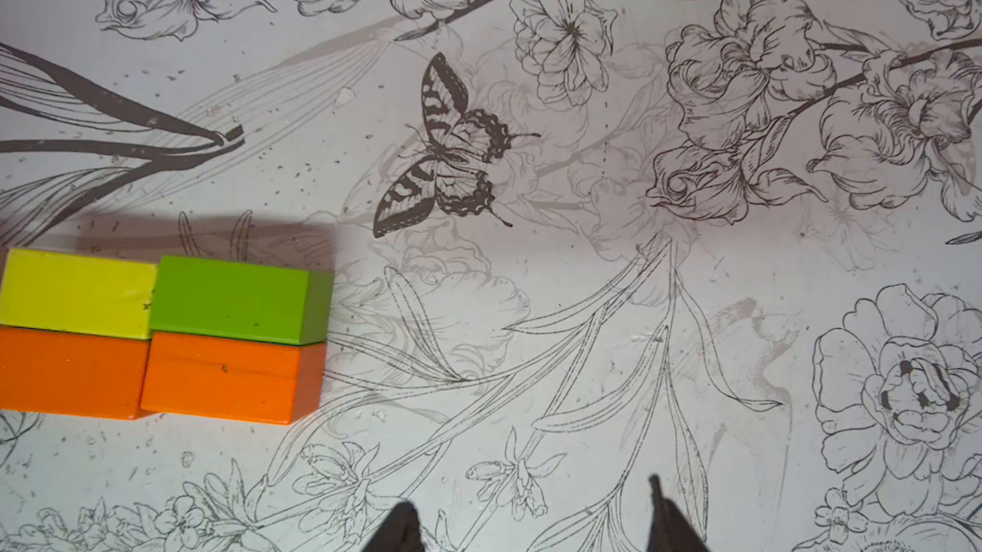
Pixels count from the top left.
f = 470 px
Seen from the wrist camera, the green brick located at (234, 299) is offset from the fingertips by 126 millimetres left.
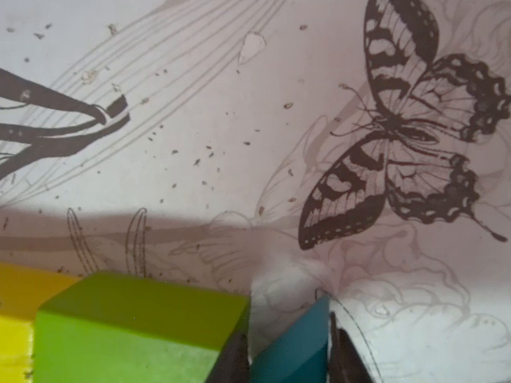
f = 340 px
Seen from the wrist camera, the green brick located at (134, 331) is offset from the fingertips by 45 millimetres left.
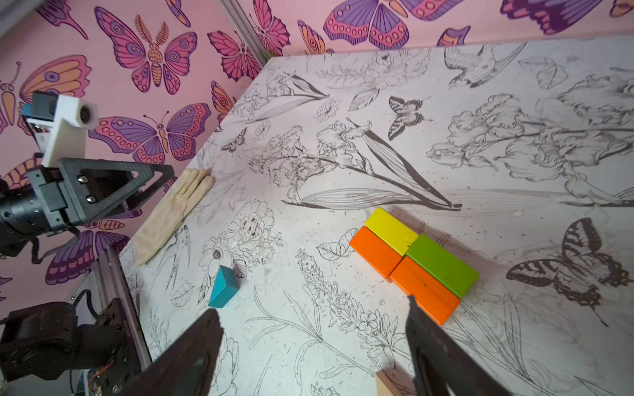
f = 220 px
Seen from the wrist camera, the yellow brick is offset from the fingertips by 92 millimetres right.
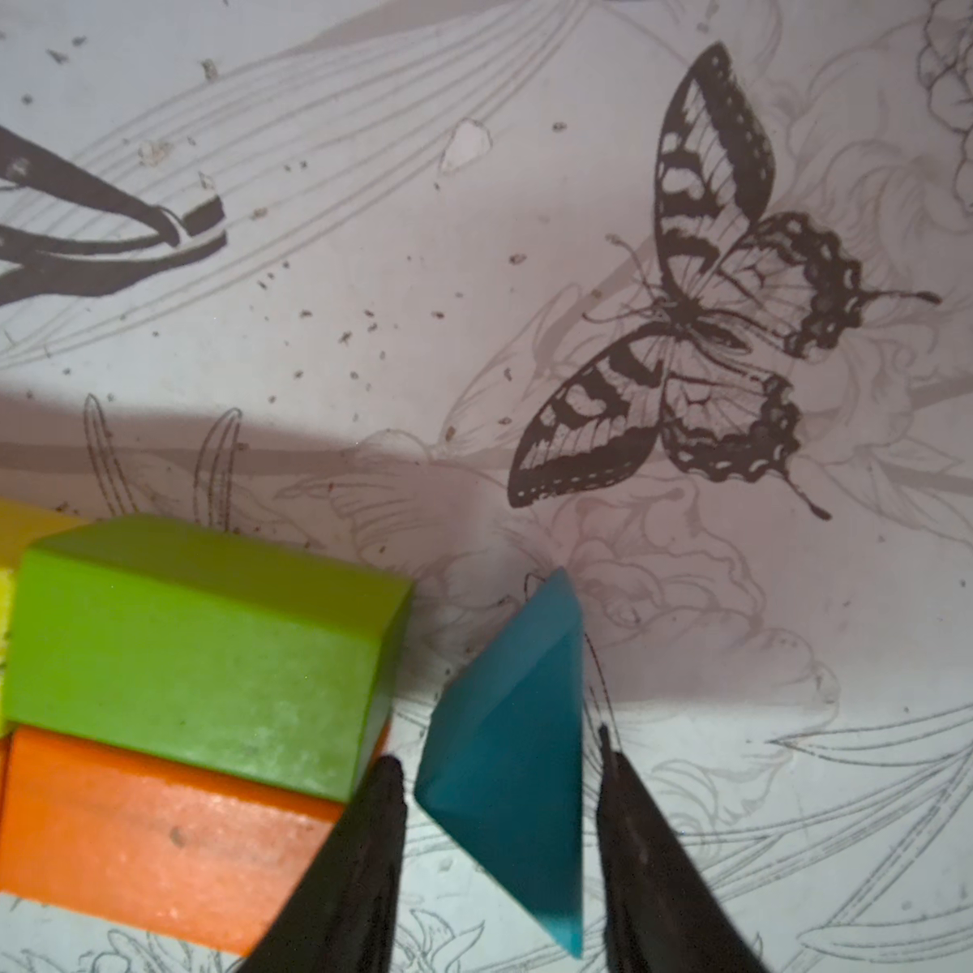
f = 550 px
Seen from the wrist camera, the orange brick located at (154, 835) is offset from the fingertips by 59 millimetres left.
